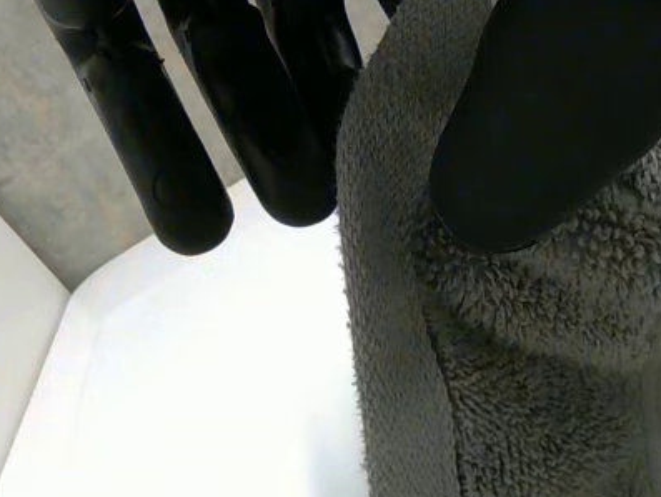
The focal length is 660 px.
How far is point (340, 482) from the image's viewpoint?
30.5cm

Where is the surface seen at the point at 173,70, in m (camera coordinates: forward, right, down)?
(0.721, -0.170, -0.194)

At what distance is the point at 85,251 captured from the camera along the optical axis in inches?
30.84

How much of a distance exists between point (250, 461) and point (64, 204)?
506 millimetres

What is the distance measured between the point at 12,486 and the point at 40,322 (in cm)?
23.4

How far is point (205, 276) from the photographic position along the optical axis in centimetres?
60.3

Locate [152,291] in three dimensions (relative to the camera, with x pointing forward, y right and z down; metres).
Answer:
(0.643, -0.170, 0.040)

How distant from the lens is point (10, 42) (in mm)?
683

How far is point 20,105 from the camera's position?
70.9 cm

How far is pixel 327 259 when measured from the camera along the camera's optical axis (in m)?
0.502

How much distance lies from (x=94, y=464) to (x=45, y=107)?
0.426 meters

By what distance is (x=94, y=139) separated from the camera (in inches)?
28.94

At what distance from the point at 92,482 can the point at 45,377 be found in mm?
217

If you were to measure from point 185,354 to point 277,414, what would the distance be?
0.145 metres

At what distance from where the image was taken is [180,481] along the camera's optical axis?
1.227ft

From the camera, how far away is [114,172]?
753 mm

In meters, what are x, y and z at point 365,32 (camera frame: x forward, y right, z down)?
(0.737, 0.040, -0.246)

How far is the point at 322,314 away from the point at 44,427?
0.252m
